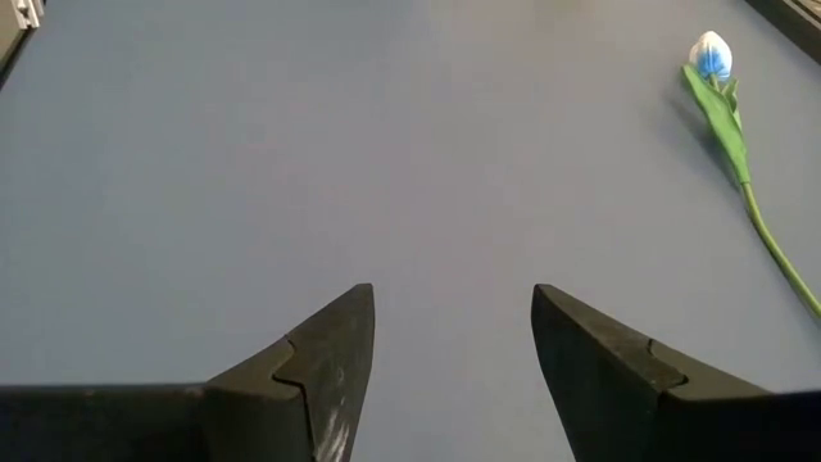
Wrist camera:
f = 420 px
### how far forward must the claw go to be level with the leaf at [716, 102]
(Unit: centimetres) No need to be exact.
23 centimetres

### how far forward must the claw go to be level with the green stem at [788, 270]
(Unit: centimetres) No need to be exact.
13 centimetres

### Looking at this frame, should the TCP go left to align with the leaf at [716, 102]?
no

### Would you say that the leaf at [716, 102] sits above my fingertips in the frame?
yes

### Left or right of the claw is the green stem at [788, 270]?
right

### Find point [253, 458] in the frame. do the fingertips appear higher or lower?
higher

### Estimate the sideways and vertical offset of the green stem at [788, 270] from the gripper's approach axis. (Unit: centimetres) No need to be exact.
22 centimetres right / 5 centimetres down

